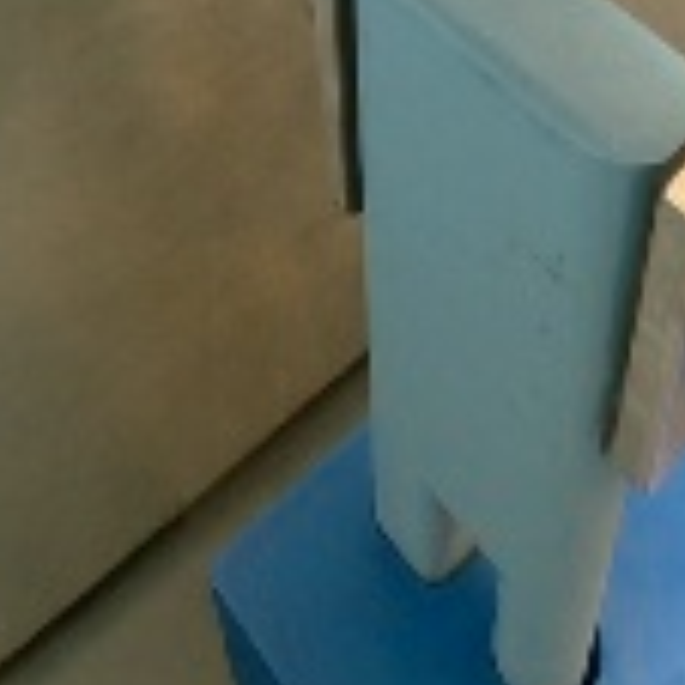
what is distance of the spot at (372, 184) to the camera About 6.2 inches.
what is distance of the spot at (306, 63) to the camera About 11.1 inches.
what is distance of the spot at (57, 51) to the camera About 9.8 inches.
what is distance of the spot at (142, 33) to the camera About 10.2 inches.
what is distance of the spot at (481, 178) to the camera About 5.2 inches.
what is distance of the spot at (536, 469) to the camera About 5.8 inches.
